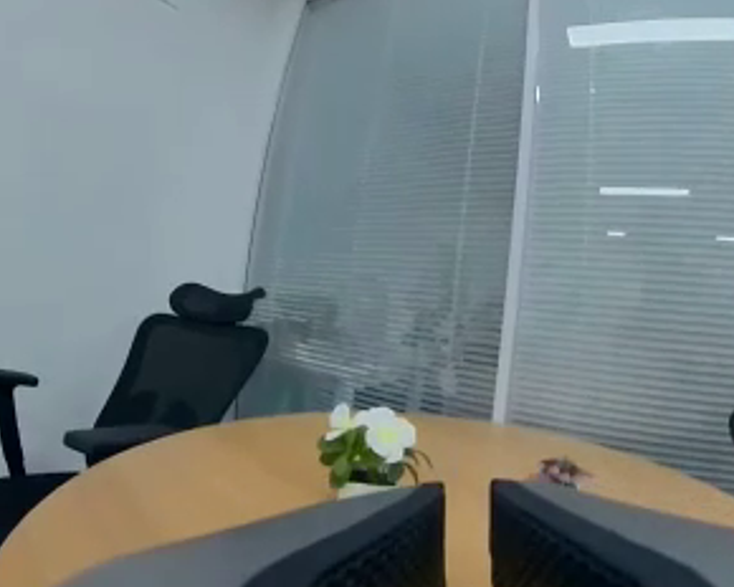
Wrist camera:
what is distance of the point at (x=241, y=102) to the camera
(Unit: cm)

About 165.8 centimetres

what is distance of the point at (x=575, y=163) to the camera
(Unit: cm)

About 85.0 centimetres

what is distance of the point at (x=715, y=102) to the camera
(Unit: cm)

About 63.4 centimetres

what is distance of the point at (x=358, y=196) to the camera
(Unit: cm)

About 128.0 centimetres

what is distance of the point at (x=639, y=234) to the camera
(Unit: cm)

About 74.5 centimetres

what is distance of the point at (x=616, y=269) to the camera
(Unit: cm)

About 77.3 centimetres

